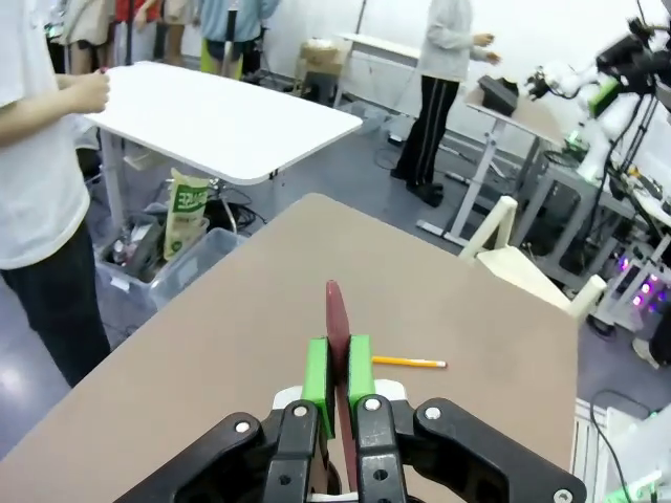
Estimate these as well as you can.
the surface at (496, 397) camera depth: 47.6cm
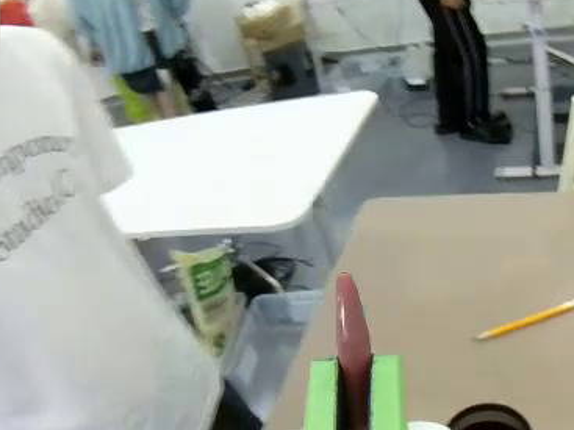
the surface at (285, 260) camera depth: 251.0cm
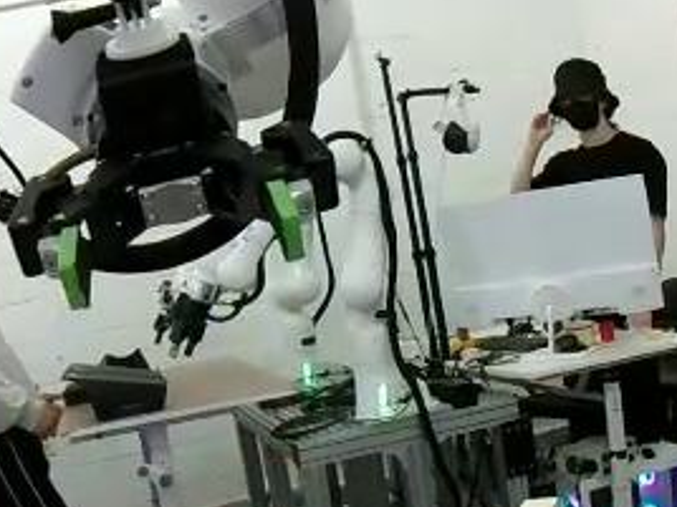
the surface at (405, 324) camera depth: 294.9cm
